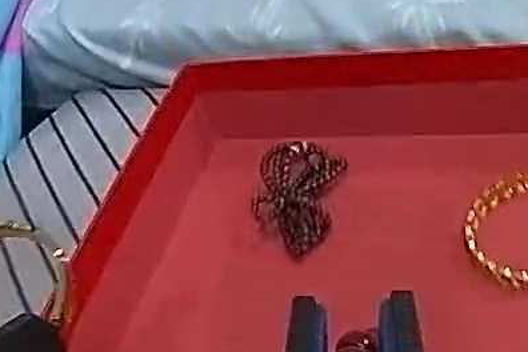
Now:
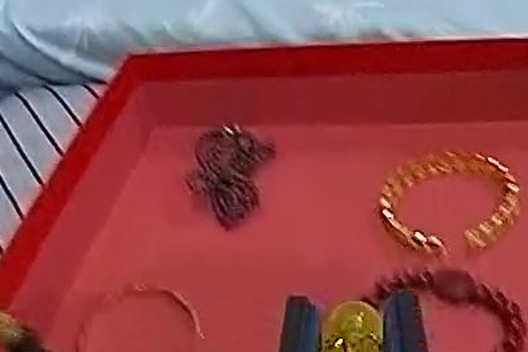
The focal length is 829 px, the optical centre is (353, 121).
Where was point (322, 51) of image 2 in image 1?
[396, 57]
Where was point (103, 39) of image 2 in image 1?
[161, 41]
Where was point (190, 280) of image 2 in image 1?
[256, 318]
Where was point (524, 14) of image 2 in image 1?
out of view
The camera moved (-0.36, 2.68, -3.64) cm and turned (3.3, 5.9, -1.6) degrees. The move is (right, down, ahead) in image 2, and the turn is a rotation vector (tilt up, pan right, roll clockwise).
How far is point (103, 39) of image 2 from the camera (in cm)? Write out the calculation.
Same point in image 1: (161, 41)
Lens distortion: too large to triangulate
Depth by eye ≈ 47.5 cm
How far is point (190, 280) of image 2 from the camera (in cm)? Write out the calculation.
Same point in image 1: (256, 318)
Lens distortion: small
With the camera's turn undone = (256, 318) rotated by (-3.3, -5.9, 1.6) degrees = (159, 369)
Shift in y = 369 - 280 = 89 px
Pixels from centre = 369 - 121 = 248 px
Depth = (focal length · move down - pixels from centre · move ahead) / shift = (829 · 2.68 - 248 · (-3.64)) / 89 = (2221.72 - (-902.72)) / 89 = 3124.44 / 89 = 35.1 cm
